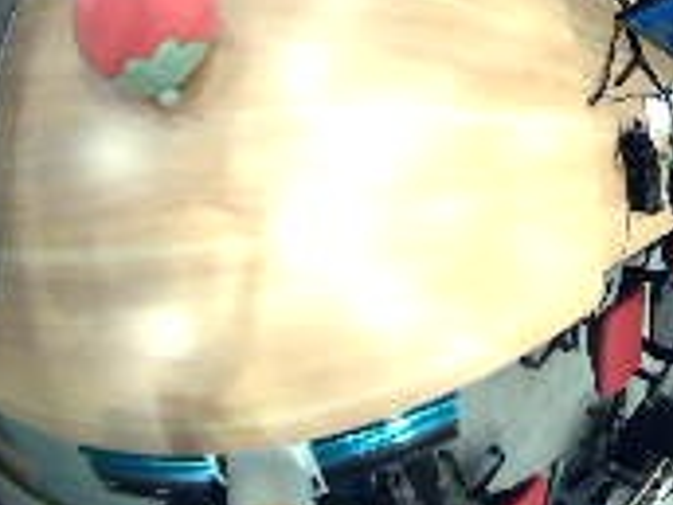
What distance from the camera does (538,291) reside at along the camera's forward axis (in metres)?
0.343

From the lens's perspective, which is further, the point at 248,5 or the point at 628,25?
the point at 628,25

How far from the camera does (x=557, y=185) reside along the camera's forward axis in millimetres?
325

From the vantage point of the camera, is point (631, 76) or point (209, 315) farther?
point (631, 76)

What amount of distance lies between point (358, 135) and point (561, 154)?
30.5 cm

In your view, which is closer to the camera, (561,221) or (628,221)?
(561,221)

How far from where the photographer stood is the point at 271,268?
0.871 ft

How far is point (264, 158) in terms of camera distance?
0.815 feet

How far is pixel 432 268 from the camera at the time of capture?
0.979 feet

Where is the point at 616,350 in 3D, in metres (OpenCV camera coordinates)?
(1.054, 0.496, 0.861)

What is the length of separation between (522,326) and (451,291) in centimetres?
13.4

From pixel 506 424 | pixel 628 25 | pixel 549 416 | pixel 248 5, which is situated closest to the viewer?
pixel 248 5

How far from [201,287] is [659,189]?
0.843 m

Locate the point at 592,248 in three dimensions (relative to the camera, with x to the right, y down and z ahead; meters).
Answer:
(0.399, 0.022, 0.364)

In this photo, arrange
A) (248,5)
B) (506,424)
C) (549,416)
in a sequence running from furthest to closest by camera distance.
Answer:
(549,416) > (506,424) > (248,5)

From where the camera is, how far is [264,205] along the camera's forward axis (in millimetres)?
255

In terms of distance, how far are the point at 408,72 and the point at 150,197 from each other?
271 millimetres

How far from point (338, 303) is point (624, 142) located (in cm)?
67.4

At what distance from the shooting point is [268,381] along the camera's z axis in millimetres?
281

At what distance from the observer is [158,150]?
0.753 ft

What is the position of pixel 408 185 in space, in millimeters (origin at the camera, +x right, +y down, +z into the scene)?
(69, -63, 279)

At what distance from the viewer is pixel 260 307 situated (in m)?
0.269

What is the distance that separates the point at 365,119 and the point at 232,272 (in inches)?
7.10
